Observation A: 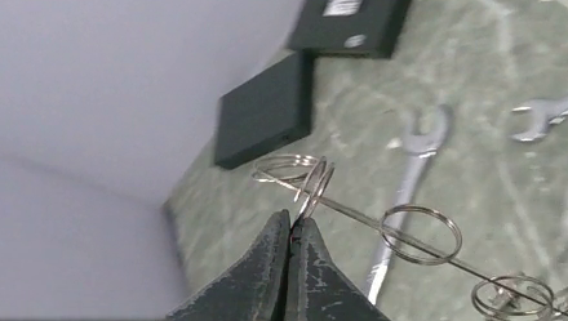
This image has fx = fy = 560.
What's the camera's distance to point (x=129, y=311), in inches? 25.7 in
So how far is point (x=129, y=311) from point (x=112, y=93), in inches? 10.5 in
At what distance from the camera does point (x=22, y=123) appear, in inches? 27.7 in
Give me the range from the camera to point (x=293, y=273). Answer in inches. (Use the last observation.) 4.0 in
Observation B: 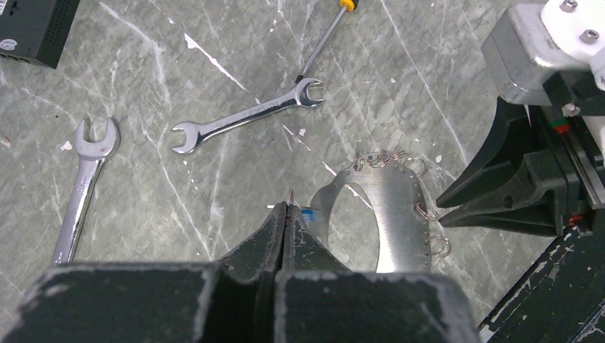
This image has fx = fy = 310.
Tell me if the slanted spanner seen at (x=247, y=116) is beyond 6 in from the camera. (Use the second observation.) Yep
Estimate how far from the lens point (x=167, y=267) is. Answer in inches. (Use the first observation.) 29.6 in
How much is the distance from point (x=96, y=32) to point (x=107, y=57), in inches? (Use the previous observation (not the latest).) 1.3 in
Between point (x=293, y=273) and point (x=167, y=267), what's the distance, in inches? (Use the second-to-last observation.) 26.7 in
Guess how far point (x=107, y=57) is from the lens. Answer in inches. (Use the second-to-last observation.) 26.7 in
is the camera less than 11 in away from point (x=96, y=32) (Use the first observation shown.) Nope
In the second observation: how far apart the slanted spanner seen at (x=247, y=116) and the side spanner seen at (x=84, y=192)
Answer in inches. 7.5 in
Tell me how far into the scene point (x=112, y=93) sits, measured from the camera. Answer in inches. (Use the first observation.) 28.0 in
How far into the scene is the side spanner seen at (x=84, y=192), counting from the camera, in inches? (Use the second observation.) 12.7 in
